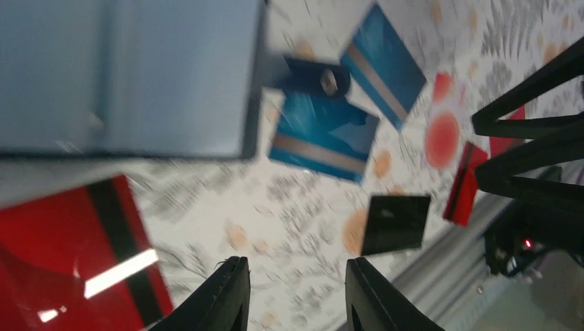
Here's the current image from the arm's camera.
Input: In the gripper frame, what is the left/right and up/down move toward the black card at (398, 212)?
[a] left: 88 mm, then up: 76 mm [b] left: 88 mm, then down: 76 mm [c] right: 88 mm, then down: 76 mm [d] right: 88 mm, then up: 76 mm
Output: c
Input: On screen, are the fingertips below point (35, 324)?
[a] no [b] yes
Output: a
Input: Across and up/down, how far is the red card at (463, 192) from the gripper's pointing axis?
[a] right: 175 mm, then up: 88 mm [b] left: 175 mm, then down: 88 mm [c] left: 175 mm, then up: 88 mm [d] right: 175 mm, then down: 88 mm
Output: d
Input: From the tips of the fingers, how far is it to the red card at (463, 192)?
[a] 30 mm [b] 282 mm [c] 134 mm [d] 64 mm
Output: b
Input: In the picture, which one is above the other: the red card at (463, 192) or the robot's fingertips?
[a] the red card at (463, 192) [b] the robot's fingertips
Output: a
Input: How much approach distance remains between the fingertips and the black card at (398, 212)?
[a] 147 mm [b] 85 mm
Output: a
